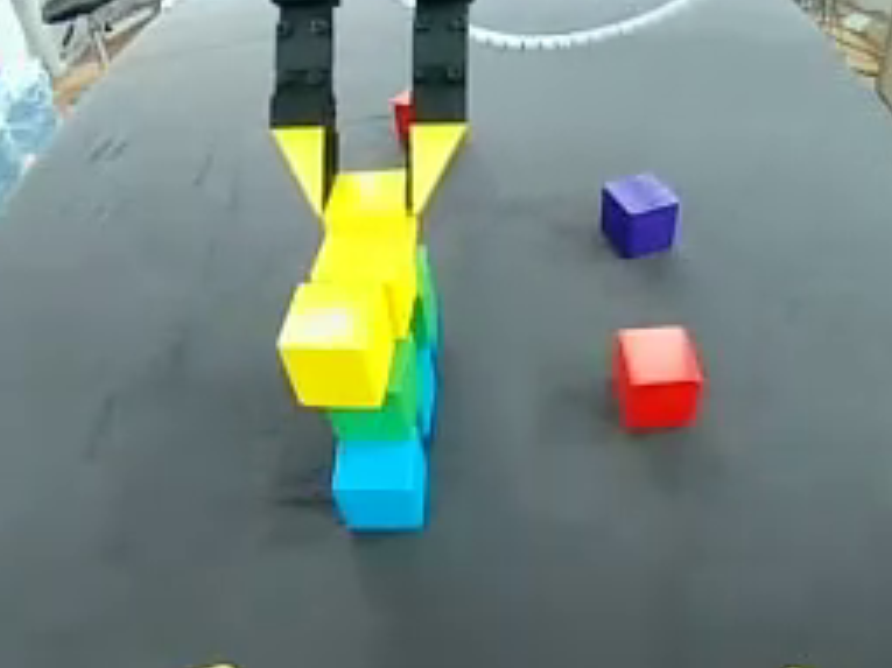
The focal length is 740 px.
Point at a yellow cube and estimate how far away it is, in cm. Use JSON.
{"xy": [337, 344], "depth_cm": 22.7}
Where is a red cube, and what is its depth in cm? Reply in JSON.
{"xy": [655, 361], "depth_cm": 29.5}
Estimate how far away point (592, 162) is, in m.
0.438
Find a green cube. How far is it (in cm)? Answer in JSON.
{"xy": [383, 424], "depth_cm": 26.5}
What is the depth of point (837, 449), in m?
0.301
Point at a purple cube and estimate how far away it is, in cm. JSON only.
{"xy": [638, 204], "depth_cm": 36.0}
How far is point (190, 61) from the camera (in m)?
0.582
